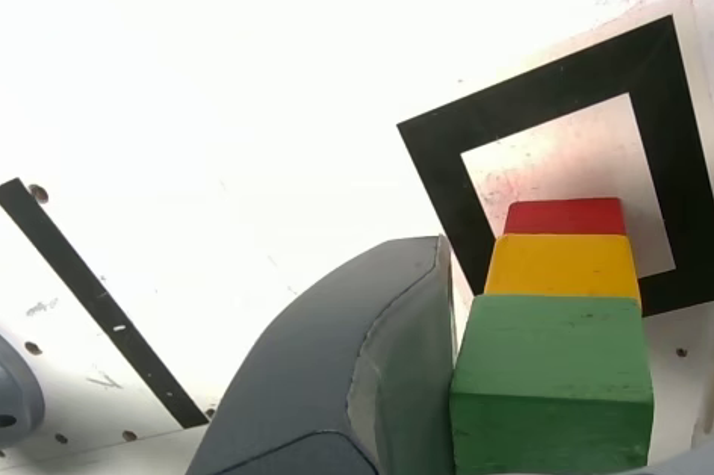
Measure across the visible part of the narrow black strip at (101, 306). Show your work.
Physical size ≈ 14.9 cm
Edge pixels: (3, 183), (196, 426)
Size in pixels = sqrt((196 - 3)^2 + (426 - 183)^2) = 310 px
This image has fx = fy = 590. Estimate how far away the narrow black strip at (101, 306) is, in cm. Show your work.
Distance = focal length * physical size / size in pixels = 590 * 14.9 / 310 = 28.4 cm
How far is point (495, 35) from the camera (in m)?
0.193
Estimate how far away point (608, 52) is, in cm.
19.0
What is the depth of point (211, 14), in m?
0.206
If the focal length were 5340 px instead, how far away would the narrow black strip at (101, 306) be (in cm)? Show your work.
Distance = focal length * physical size / size in pixels = 5340 * 14.9 / 310 = 256.7 cm
